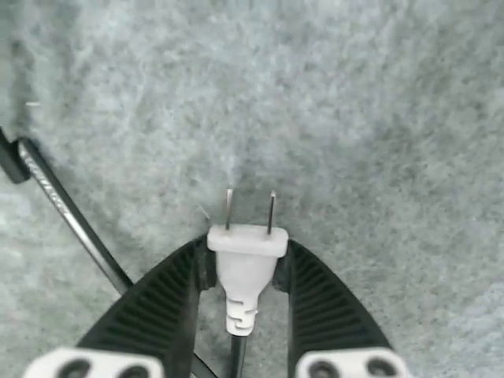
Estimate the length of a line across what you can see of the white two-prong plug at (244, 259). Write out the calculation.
Actual span ≈ 2.5 cm
Endpoints: (207, 243), (273, 272)
Span in pixels = √((273 - 207)² + (272 - 243)²) = 72 px
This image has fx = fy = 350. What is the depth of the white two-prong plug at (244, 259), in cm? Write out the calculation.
Depth = focal length · actual span / span in pixels = 350 · 2.5 / 72 = 12.2 cm
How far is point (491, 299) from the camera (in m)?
0.143
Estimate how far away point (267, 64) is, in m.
0.108
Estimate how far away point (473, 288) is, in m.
0.141
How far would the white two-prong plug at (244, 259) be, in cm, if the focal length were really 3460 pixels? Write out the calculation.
Depth = focal length · actual span / span in pixels = 3460 · 2.5 / 72 = 120.1 cm
